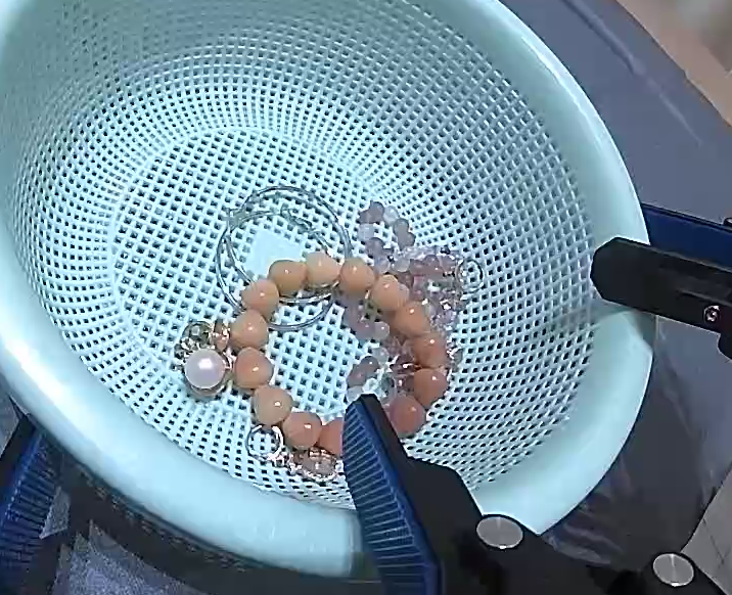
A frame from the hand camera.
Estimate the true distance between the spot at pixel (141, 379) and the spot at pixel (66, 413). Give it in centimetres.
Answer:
8.1 cm
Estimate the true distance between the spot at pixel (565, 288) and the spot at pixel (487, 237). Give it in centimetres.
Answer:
4.0 cm
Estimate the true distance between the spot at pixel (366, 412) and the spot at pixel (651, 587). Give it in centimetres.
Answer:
6.4 cm
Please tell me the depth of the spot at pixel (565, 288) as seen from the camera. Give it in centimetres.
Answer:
20.2 cm
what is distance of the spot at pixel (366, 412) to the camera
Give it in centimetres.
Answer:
11.9 cm
